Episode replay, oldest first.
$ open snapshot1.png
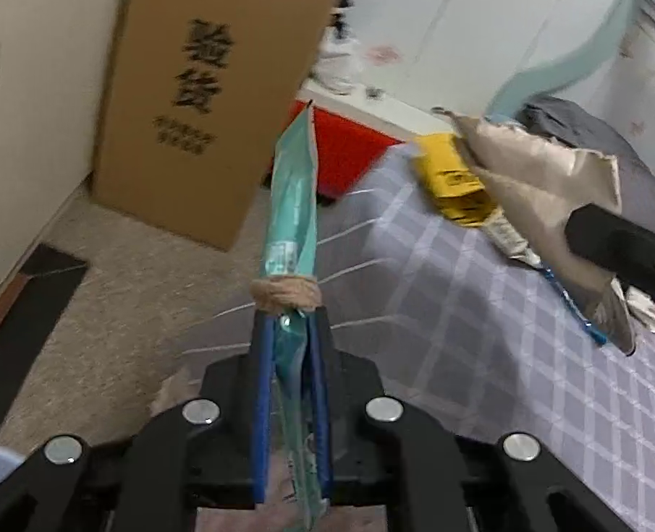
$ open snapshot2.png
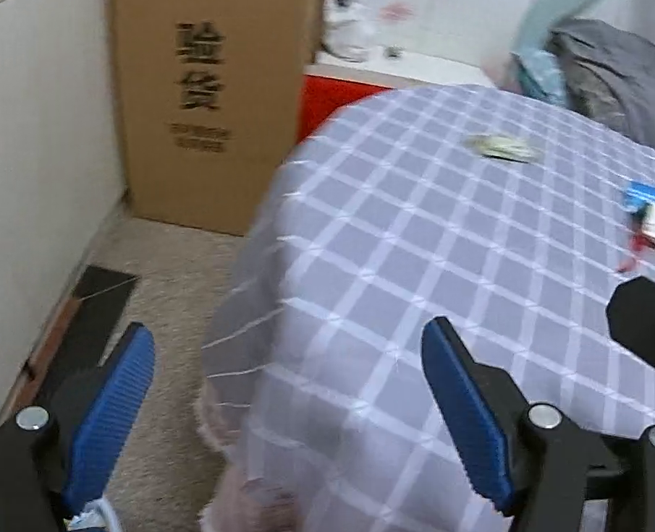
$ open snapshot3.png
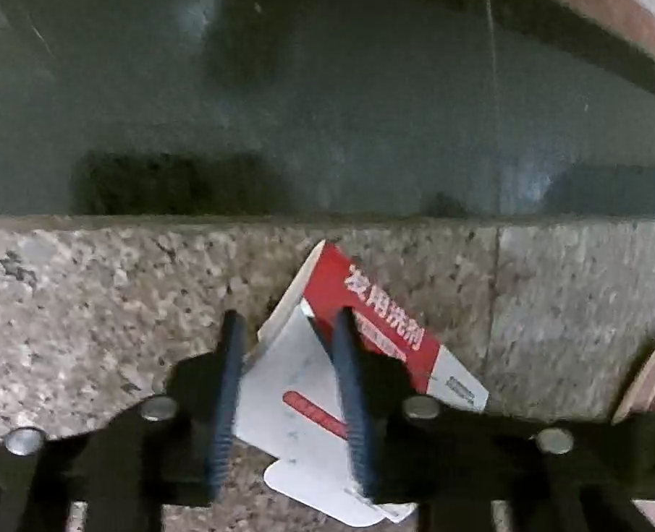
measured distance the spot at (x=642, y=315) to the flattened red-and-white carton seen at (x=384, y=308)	20.0 cm
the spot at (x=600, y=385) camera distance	21.6 cm
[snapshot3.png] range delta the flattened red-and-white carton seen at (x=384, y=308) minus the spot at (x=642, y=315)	-8.4 cm
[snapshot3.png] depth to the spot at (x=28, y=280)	10.2 cm
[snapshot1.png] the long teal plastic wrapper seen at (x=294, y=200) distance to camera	13.8 cm
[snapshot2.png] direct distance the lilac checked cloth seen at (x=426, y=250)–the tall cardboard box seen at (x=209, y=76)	82.3 cm
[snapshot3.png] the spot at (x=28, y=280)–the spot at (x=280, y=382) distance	7.8 cm
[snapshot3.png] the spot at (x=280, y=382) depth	13.0 cm
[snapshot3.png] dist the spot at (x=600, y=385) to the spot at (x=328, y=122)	21.3 cm
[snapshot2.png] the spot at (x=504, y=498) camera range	6.5 cm
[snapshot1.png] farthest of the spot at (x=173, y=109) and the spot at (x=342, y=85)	the spot at (x=342, y=85)
